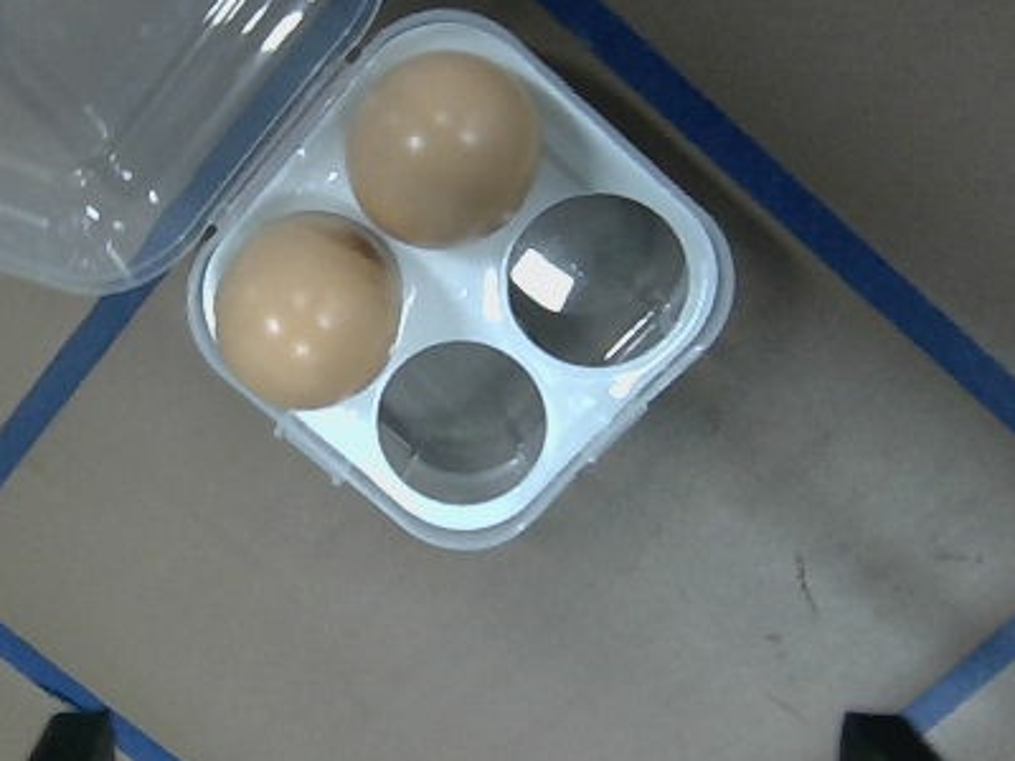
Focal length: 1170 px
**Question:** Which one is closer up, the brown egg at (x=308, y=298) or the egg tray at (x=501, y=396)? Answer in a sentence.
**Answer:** The brown egg is the nearer one.

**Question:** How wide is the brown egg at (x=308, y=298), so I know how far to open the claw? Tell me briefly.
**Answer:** Approximately 40 millimeters.

